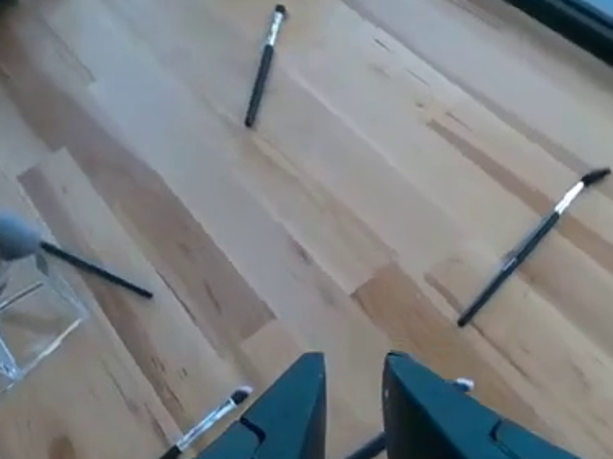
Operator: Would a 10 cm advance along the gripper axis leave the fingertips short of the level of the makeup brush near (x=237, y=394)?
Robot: Yes.
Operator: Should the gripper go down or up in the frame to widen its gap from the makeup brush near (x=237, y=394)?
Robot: Up.
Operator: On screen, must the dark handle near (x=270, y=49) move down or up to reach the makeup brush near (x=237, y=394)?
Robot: Down.
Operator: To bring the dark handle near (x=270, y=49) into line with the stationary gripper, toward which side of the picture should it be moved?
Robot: Right.
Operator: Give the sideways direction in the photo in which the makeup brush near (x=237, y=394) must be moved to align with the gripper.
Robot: Right.
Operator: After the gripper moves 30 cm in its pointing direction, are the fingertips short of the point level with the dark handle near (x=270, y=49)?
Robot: Yes.
